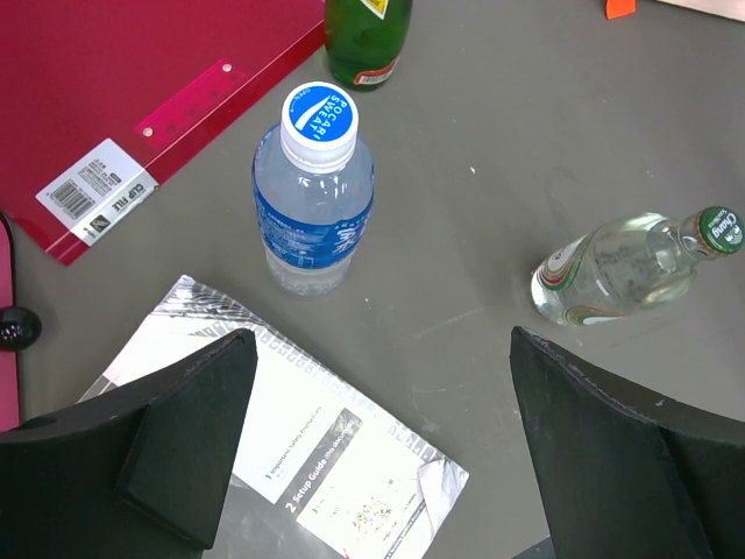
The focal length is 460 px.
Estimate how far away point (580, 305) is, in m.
0.326
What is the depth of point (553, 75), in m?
0.451
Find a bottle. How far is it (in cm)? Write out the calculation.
Position in the image: (632, 267)
Edge pixels: (624, 220), (651, 308)
Span in pixels = sqrt((651 - 624)^2 + (308 - 220)^2) = 92 px
Actual span: about 5.8 cm
Depth = focal length * actual span / span in pixels = 460 * 5.8 / 92 = 29.0 cm
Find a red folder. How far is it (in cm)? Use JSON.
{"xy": [120, 87], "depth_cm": 36.9}
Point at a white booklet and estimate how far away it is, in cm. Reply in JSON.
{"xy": [334, 480], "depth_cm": 32.3}
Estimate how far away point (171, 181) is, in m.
0.369
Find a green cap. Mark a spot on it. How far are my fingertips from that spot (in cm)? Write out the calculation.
Where the fingertips would meet: at (381, 339), depth: about 14.9 cm
Green cap: at (719, 226), depth: about 23.5 cm
Forward = object depth - fingertip depth = 23.5 - 14.9 = 8.6 cm
Right of the fingertips: about 17.8 cm
Down from the fingertips: about -4.7 cm
Distance = sqrt(forward^2 + right^2 + down^2) = sqrt(8.6^2 + 17.8^2 + (-4.7)^2) = 20.3 cm
